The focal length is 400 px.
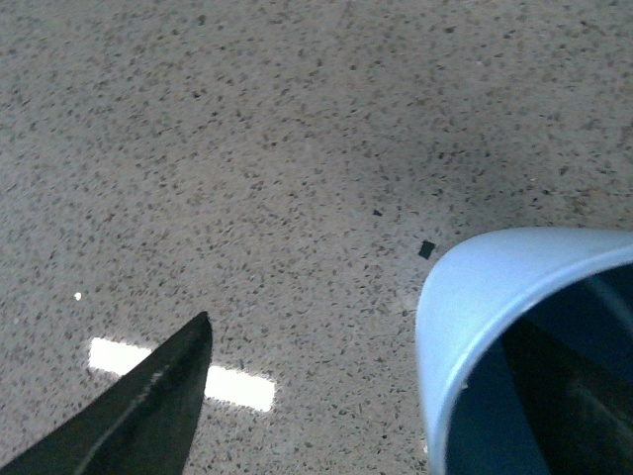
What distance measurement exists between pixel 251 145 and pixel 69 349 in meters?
0.14

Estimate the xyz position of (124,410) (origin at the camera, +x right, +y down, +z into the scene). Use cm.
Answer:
(-3.2, 2.8, 6.6)

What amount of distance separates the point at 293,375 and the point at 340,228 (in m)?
0.07

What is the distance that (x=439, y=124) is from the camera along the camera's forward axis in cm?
16.0

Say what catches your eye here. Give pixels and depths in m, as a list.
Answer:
- blue cup (465, 308): 0.082 m

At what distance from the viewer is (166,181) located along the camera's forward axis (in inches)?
7.00

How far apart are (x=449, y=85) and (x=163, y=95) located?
0.12 meters

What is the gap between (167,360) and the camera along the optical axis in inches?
3.08

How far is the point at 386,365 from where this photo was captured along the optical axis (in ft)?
0.57

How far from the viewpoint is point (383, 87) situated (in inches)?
6.38

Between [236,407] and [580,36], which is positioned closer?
[580,36]

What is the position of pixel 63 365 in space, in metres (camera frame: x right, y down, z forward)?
(-0.125, 0.061, 0.194)

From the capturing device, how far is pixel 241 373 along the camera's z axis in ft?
0.60

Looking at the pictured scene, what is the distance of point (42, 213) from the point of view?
0.19 m

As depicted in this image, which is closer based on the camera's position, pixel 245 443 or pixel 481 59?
pixel 481 59

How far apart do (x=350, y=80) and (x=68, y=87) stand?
130mm

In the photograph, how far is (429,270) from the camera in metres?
0.17

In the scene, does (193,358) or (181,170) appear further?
(181,170)
